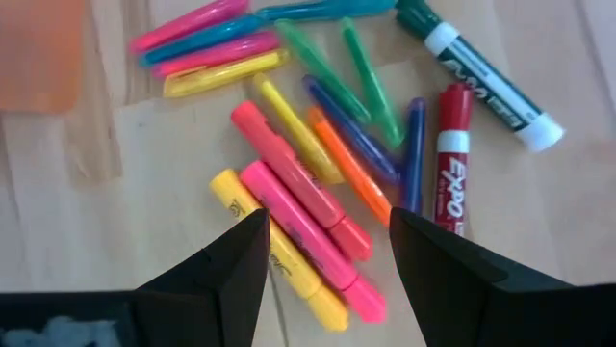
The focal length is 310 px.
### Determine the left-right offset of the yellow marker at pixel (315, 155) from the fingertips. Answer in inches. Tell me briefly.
About 0.2 inches to the left.

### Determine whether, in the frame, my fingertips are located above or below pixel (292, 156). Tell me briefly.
In the frame, the fingertips are below pixel (292, 156).

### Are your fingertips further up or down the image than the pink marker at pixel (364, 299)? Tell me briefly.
In the image, the fingertips appear further up.

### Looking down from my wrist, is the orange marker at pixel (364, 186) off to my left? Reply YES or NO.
NO

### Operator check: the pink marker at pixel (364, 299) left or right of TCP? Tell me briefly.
Right.

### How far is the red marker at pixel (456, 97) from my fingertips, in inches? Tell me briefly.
It measures 4.9 inches.

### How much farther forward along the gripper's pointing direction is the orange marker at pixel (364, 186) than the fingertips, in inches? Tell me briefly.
About 3.1 inches.

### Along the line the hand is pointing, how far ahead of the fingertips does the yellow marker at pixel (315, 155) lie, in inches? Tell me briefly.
3.5 inches.

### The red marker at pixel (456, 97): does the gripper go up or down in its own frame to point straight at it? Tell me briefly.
Move the gripper up.

